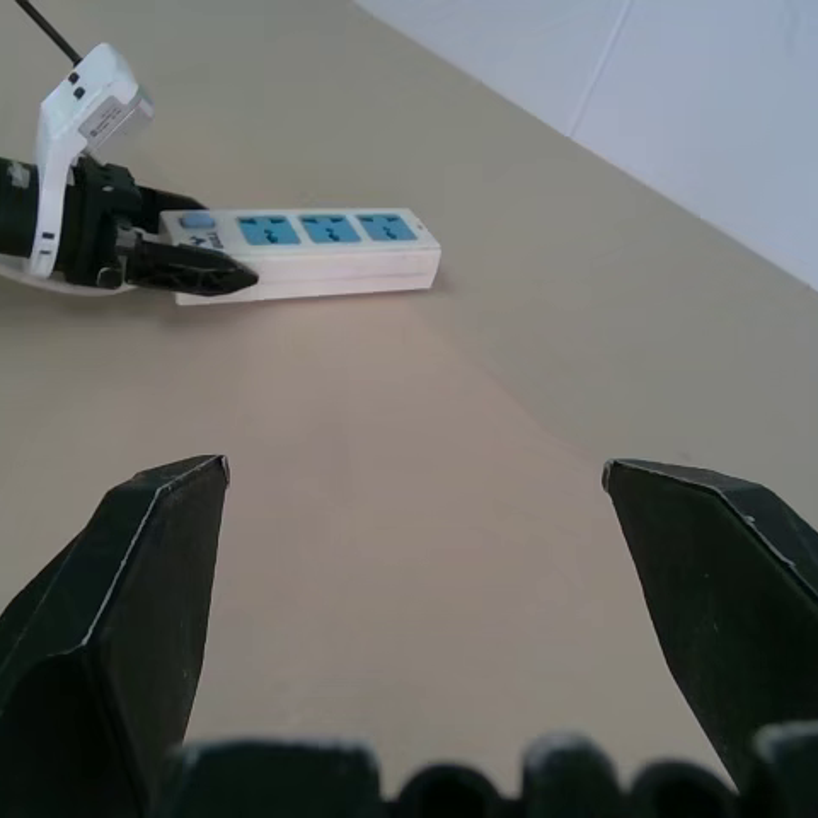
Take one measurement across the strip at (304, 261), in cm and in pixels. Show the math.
Physical span ≈ 5.9 cm
Opposite edges: (302, 210), (306, 297)
Apparent span = √((306 - 302)² + (297 - 210)²) = 87 px
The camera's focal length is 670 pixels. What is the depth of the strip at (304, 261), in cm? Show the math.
Depth = focal length · physical span / apparent span = 670 · 5.9 / 87 = 45.4 cm
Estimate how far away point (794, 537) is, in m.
0.07
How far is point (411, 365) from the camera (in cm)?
42.4
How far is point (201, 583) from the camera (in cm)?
8.9
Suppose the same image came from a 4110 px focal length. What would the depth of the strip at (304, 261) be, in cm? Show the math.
Depth = focal length · physical span / apparent span = 4110 · 5.9 / 87 = 278.7 cm
